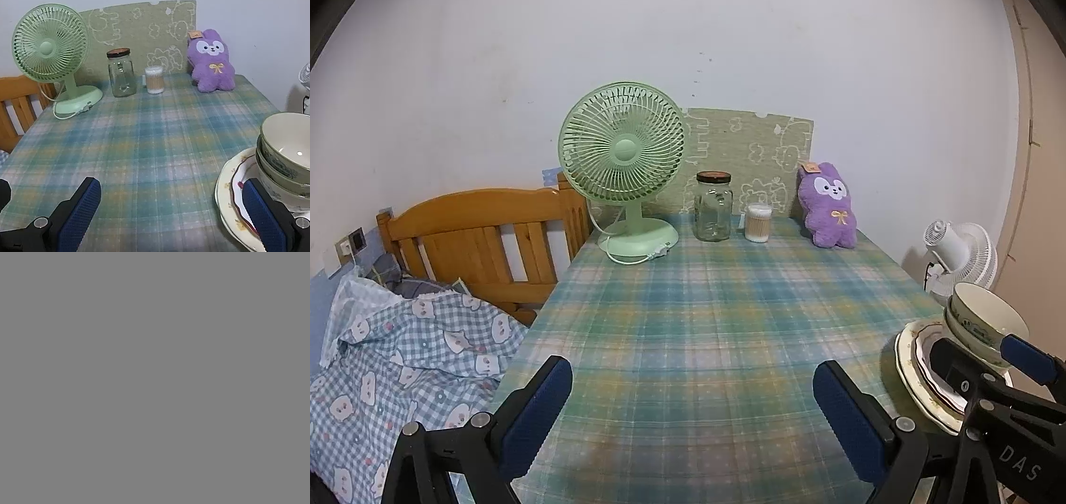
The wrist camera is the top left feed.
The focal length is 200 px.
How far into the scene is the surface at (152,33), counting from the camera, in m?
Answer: 0.653 metres
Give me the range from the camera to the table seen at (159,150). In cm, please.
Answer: 39.8 centimetres
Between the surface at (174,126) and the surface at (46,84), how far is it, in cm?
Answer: 53.8 centimetres
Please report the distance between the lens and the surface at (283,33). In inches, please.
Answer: 24.8 inches
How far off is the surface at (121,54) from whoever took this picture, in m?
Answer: 0.559 metres
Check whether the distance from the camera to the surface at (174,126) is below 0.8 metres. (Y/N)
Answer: Y
